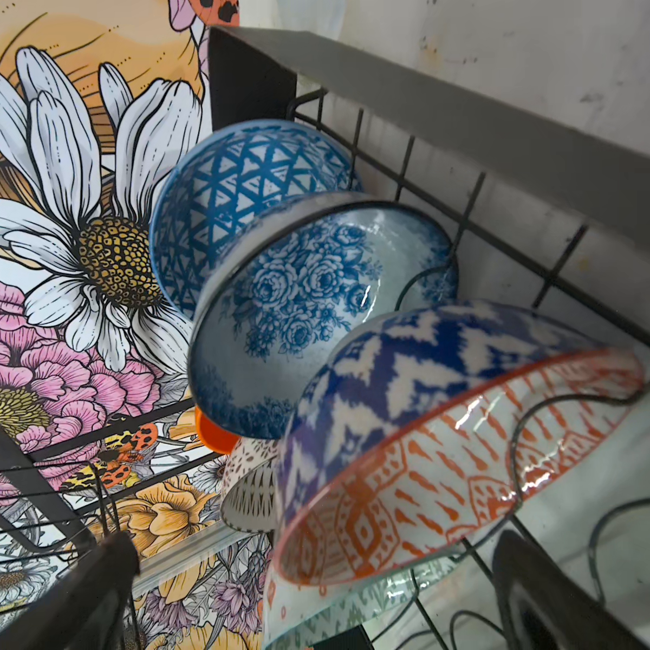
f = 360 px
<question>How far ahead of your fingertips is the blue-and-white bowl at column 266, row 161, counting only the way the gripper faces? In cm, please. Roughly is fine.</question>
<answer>16 centimeters</answer>
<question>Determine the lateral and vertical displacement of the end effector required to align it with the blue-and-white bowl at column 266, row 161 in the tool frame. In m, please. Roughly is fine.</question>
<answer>left by 0.02 meters, then up by 0.08 meters</answer>
